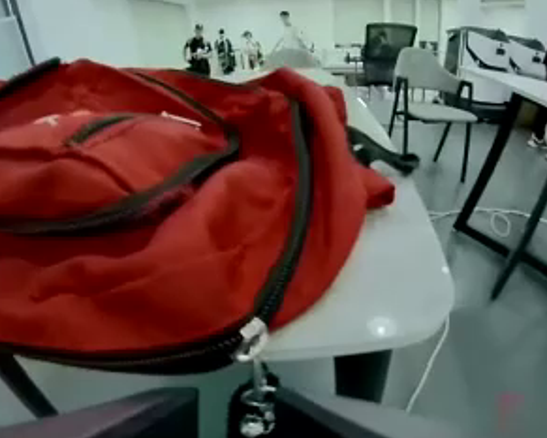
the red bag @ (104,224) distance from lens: 13.7 cm.
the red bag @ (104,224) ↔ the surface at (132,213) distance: 1.8 cm.
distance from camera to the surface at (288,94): 25.3 cm.
